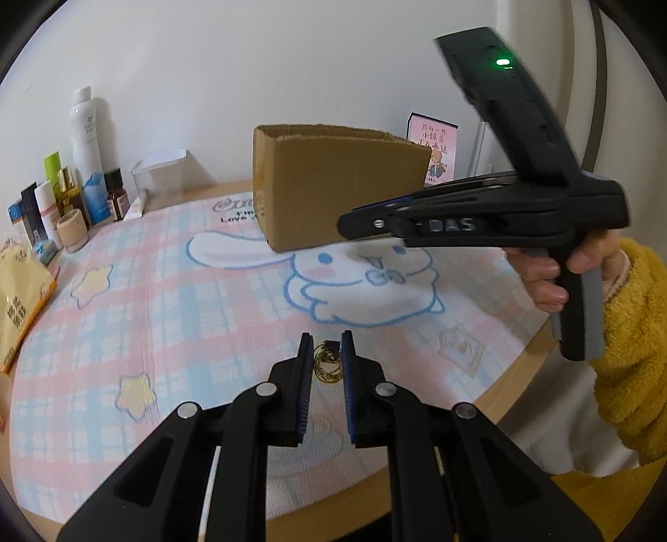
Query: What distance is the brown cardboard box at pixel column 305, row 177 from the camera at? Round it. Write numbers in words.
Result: Eight inches.
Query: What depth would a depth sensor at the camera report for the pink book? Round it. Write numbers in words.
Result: Seventeen inches.
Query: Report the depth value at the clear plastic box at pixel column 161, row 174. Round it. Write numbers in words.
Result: Fourteen inches.
